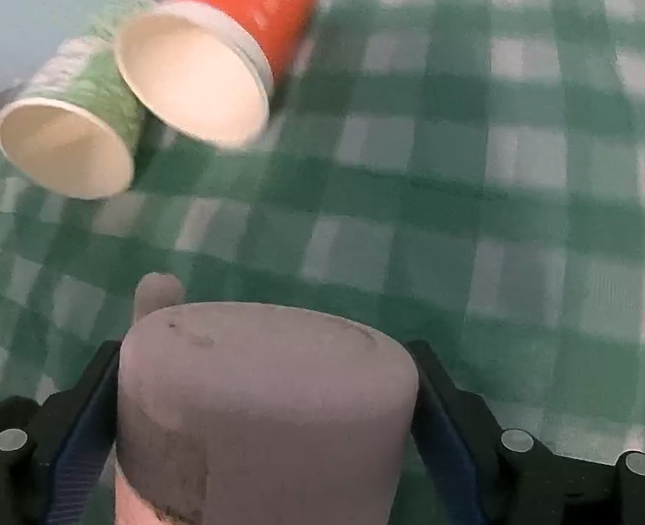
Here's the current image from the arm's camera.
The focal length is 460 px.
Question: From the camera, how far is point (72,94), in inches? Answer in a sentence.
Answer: The estimated depth of point (72,94) from the camera is 7.7 inches.

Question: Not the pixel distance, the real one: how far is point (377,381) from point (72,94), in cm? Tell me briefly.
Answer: Straight-line distance, point (377,381) to point (72,94): 20.1 centimetres.

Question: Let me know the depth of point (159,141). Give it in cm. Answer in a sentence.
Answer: The camera sees point (159,141) at a depth of 26.0 centimetres.

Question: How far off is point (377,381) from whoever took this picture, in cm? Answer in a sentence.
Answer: Point (377,381) appears at a camera distance of 9.2 centimetres.

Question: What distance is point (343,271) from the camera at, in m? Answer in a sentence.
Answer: The camera is separated from point (343,271) by 0.189 metres.

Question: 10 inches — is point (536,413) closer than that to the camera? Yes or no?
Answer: yes

